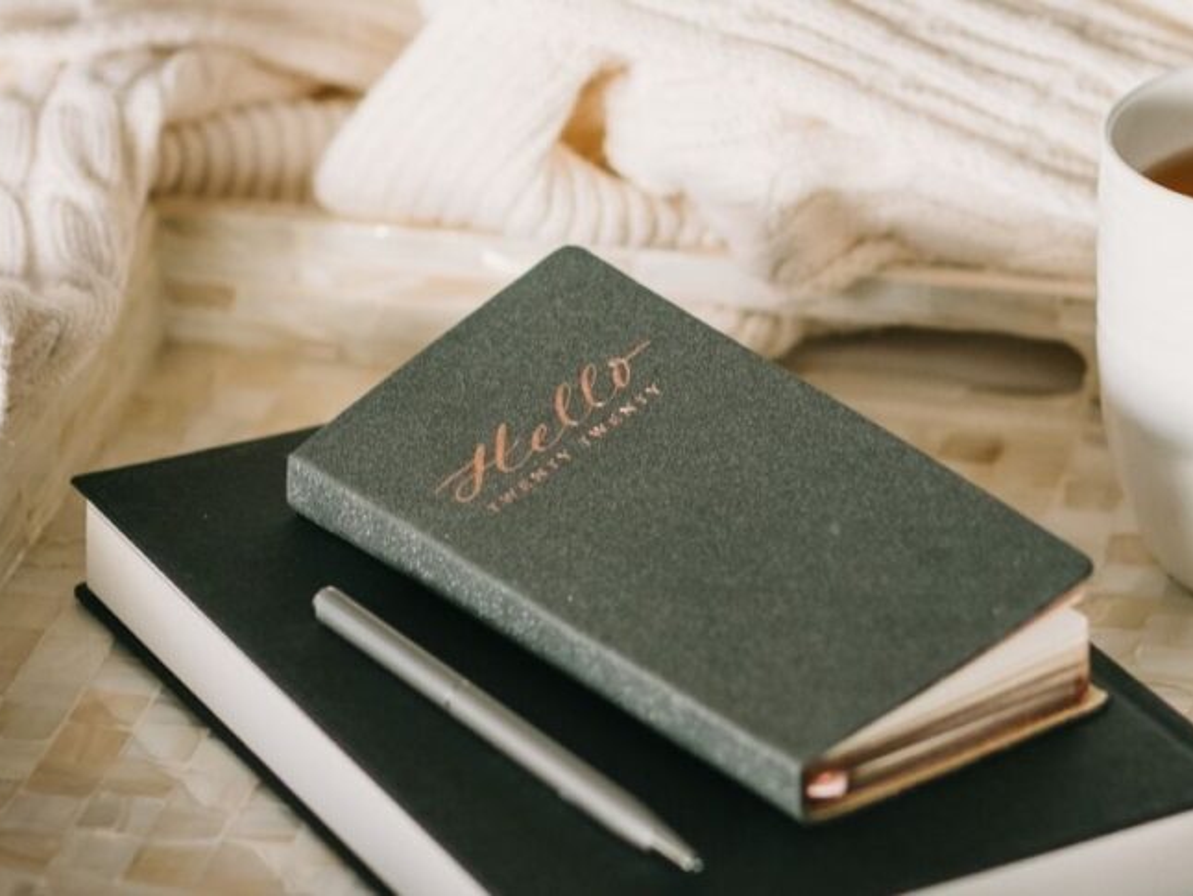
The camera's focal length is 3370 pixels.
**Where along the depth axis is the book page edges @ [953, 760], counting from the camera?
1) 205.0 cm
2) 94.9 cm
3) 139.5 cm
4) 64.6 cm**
4)

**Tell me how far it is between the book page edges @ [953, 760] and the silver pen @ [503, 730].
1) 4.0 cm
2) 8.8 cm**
2)

